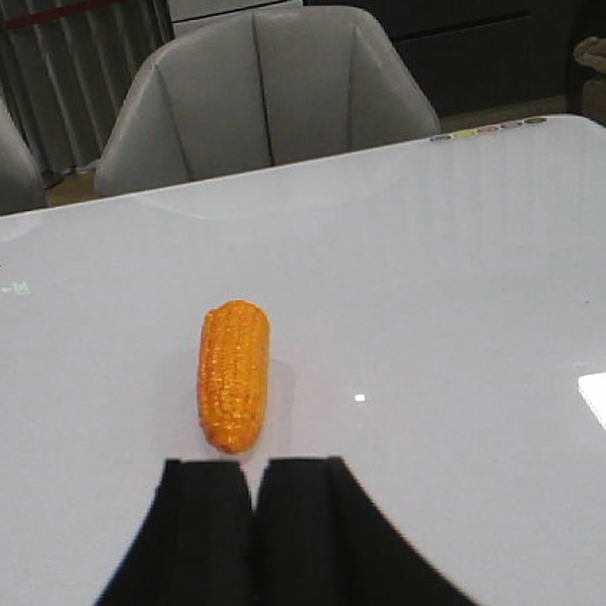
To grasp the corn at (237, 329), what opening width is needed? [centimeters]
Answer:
4 cm.
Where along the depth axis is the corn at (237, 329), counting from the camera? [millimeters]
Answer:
446 mm.
